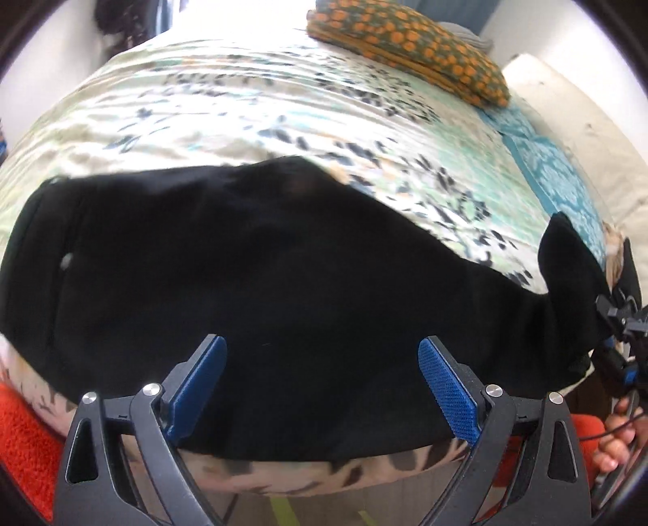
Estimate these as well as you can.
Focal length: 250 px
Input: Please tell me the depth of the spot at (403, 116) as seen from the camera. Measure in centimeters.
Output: Its depth is about 47.3 centimeters.
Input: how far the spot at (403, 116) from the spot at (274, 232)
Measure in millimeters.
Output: Around 481 millimeters.
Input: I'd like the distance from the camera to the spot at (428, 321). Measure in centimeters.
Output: 20.6 centimeters or so.
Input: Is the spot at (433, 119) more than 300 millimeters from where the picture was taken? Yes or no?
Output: yes
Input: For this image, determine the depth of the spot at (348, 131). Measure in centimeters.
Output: It's 34.7 centimeters away.
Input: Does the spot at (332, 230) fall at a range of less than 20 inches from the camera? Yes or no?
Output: yes
